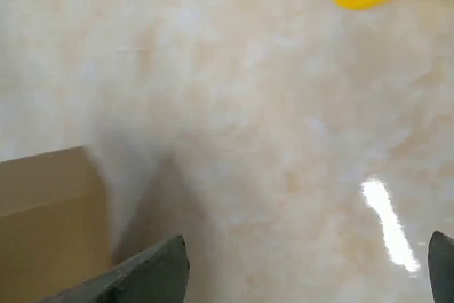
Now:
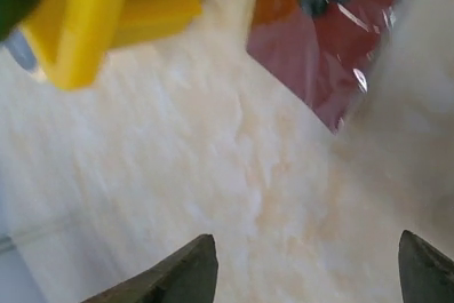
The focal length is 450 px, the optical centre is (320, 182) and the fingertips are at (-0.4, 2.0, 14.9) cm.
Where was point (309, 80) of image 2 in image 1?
out of view
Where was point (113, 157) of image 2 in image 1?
[222, 52]
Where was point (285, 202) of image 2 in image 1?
[432, 144]
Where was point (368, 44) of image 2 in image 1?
out of view
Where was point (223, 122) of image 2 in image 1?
[402, 69]
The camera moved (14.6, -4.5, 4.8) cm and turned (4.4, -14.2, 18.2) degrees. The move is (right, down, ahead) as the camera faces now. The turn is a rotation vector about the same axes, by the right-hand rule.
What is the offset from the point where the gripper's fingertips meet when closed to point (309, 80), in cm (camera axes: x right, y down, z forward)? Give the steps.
Match in image 1: out of view, so can't triangulate
Depth ~ 16.9 cm
Right of the camera = (x - centre x) * depth / focal length = (309 - 320) * 16.9 / 450 = -0.4 cm
Down from the camera = (y - centre y) * depth / focal length = (80 - 182) * 16.9 / 450 = -3.8 cm
Offset = (right, down, depth) - fingertips = (-0.4, -3.8, 16.9) - (-0.4, 2.0, 14.9) = (0.0, -5.8, 2.0) cm
If I closed now, would that point be between the fingertips? no
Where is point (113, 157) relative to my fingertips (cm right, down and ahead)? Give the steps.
Match in image 1: (222, 52)
Lens distortion: small
Corrected for the turn = (222, 52) rotated by (-4.4, 14.2, -18.2) degrees = (305, 110)
Parallax in x = 305 - 113 = 192 px
Pixels from centre = 305 - 320 = -15 px
Depth = (focal length * move right - pixels from centre * move ahead) / parallax = (450 * 14.6 - (-15) * 4.8) / 192 = (6570 - (-72)) / 192 = 6642 / 192 = 34.6 cm
Right of the camera = (x - centre x) * depth / focal length = (113 - 320) * 34.6 / 450 = -15.9 cm
Down from the camera = (y - centre y) * depth / focal length = (157 - 182) * 34.6 / 450 = -1.9 cm
Offset = (right, down, depth) - fingertips = (-15.9, -1.9, 34.6) - (-0.4, 2.0, 14.9) = (-15.5, -3.9, 19.7) cm
If I closed now, would that point be between the fingertips? no
